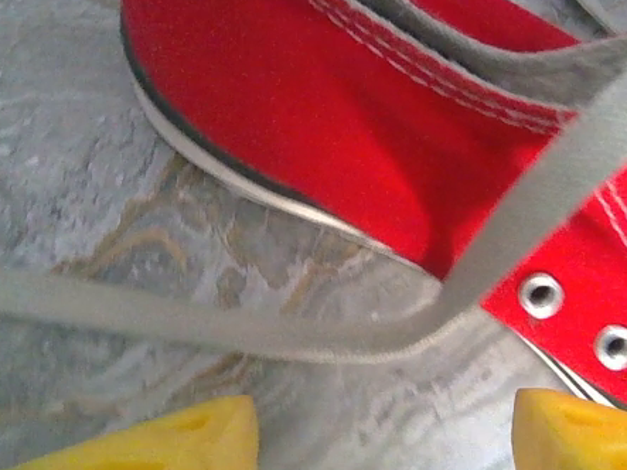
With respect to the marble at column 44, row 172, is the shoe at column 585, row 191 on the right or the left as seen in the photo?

right

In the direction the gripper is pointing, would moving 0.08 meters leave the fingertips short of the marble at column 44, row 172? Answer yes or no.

No

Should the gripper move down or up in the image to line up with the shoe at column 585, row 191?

up

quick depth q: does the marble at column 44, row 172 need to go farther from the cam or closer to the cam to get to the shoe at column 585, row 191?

closer

